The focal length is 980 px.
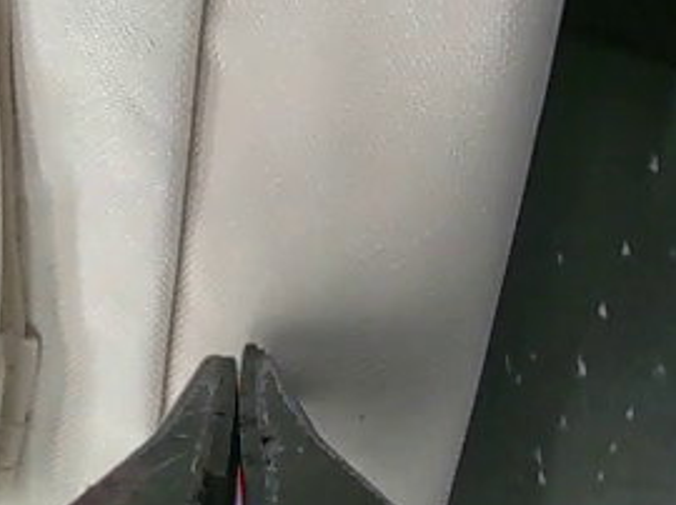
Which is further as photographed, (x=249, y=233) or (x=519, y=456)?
(x=519, y=456)

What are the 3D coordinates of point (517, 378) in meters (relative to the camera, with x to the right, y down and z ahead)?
(0.033, 0.023, 0.185)

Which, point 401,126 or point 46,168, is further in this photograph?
point 46,168

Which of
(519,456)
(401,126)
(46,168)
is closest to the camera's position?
(401,126)

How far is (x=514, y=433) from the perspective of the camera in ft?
0.617

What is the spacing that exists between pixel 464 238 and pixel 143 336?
5.7 centimetres

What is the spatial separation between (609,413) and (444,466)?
0.036 metres

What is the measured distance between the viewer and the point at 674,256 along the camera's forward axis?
0.164 m

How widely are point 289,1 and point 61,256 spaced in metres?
0.060

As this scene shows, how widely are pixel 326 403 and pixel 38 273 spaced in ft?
0.181

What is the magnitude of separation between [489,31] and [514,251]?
0.060 m

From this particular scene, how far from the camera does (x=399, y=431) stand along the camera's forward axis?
157mm

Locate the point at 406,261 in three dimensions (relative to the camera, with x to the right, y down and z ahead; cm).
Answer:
(1.0, 0.1, 14.5)

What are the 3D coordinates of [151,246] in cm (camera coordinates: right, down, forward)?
(-3.0, -0.1, 15.5)

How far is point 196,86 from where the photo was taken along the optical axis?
0.478 feet

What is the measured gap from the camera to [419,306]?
0.147 metres

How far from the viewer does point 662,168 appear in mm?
162

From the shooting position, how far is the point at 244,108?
0.476ft

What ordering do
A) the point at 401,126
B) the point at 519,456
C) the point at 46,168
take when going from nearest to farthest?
the point at 401,126 → the point at 46,168 → the point at 519,456

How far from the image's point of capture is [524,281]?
0.180 metres

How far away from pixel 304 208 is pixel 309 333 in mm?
20

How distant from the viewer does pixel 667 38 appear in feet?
0.515
